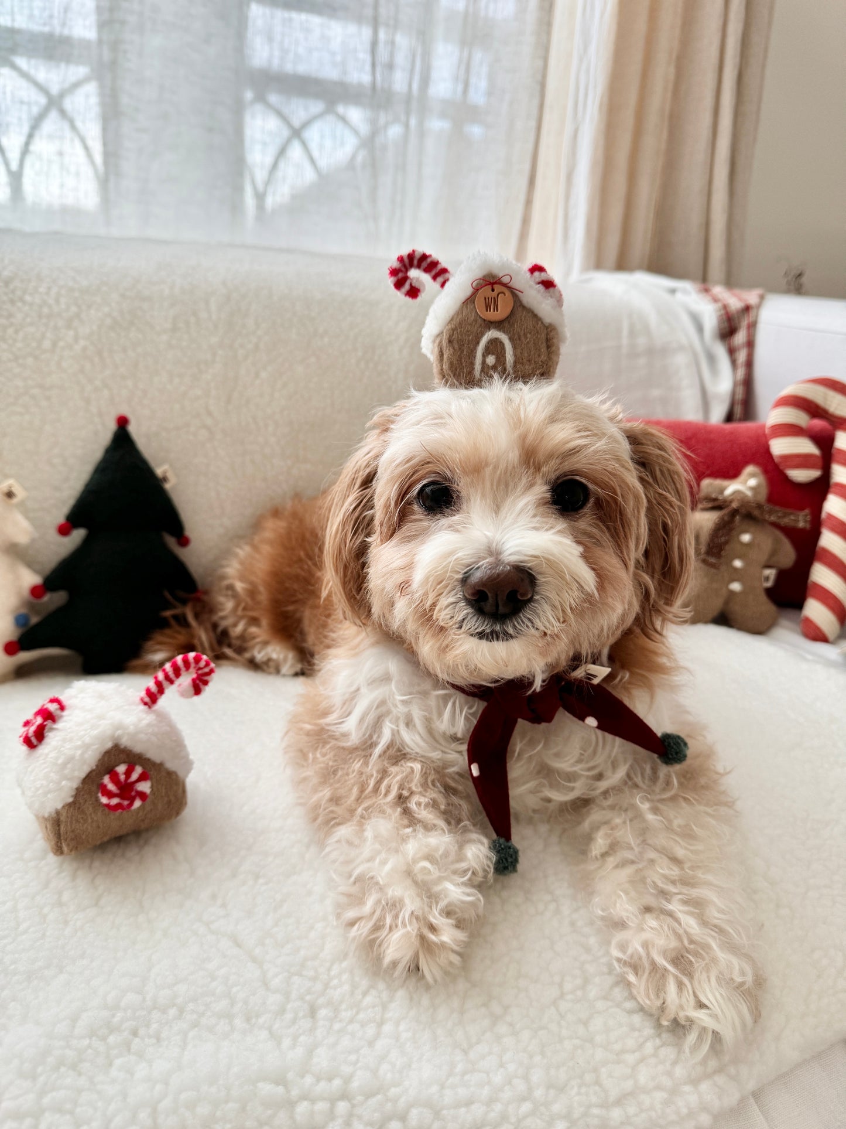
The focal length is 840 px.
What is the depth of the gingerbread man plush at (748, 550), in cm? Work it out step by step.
Edge pixels: (748, 464), (749, 633)
Real size ≈ 12.6 cm
Size in the image = √((749 − 748)² + (633 − 464)²) = 169 px
Distance from the camera = focal length × real size / size in the image = 840 × 12.6 / 169 = 62.6 cm
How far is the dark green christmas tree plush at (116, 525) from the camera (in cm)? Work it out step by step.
Edge pixels: (128, 421), (5, 647)
Real size ≈ 18.2 cm
Size in the image = √((128 − 5)² + (647 − 421)²) = 257 px
Distance from the camera = focal length × real size / size in the image = 840 × 18.2 / 257 = 59.5 cm
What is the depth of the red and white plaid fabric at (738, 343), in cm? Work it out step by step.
Edge pixels: (713, 285), (745, 419)
Real size ≈ 12.8 cm
Size in the image = √((745 − 713)² + (419 − 285)²) = 138 px
Distance from the camera = focal length × real size / size in the image = 840 × 12.8 / 138 = 77.9 cm
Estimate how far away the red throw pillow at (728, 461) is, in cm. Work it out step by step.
Edge pixels: (649, 420), (799, 607)
Real size ≈ 18.7 cm
Size in the image = √((799 − 649)² + (607 − 420)²) = 240 px
Distance from the camera = focal length × real size / size in the image = 840 × 18.7 / 240 = 65.5 cm
